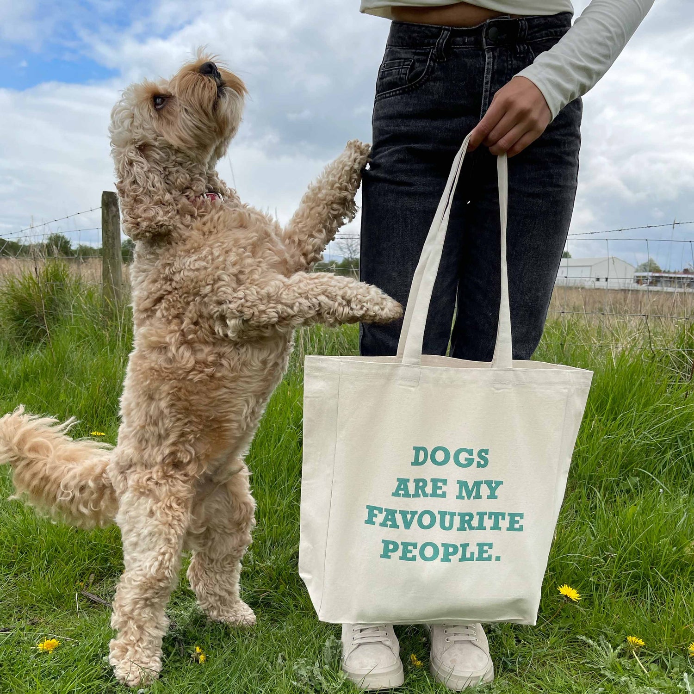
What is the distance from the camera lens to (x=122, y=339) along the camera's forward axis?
5.16m

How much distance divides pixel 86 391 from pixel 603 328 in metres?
4.36

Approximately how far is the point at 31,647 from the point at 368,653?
4.29 feet

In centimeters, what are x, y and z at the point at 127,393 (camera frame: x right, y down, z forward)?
(-83, 18, 223)

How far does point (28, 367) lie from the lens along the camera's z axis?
468 centimetres

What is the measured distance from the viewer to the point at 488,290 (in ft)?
7.09

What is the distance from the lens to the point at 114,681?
2115 mm

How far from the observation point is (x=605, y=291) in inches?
250

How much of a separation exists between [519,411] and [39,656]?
1987 millimetres

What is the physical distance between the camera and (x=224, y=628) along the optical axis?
243 centimetres

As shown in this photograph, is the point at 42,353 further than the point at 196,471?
Yes

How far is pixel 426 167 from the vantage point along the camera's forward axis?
2068 millimetres

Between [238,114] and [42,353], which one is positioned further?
[42,353]

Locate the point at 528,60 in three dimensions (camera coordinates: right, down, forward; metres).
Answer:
(0.60, -0.95, 1.95)

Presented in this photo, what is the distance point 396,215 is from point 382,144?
293mm

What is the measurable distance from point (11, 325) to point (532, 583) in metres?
5.71

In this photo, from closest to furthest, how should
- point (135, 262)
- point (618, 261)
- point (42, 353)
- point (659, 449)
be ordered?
point (135, 262), point (659, 449), point (42, 353), point (618, 261)

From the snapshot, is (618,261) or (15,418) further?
(618,261)

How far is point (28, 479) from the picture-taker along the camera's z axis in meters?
2.34

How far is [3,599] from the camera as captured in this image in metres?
2.58

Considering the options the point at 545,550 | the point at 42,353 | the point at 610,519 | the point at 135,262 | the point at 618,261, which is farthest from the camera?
the point at 618,261

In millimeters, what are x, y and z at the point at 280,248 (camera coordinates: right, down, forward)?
(-256, -379, 2268)

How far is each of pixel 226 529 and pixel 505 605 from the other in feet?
3.79
